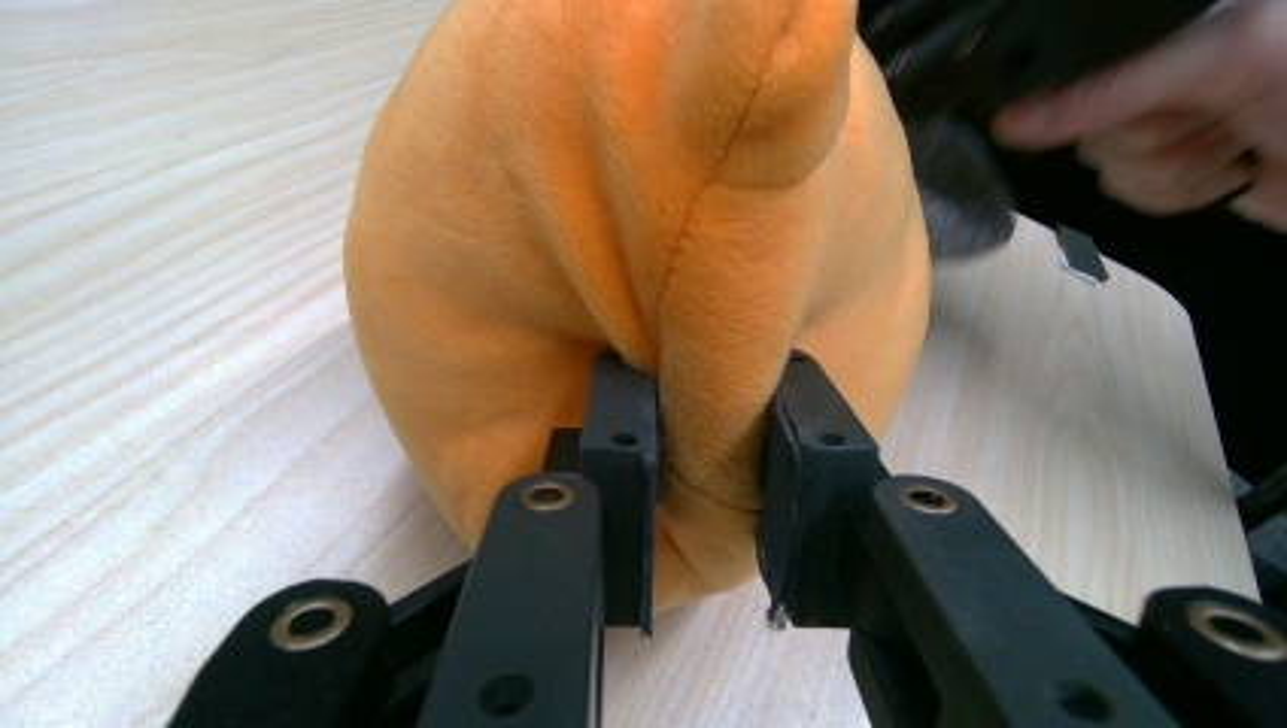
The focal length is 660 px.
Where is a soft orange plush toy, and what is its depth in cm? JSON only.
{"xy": [635, 189], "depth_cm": 7.5}
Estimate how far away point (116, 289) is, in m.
0.174
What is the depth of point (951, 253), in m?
0.231
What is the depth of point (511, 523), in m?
0.066
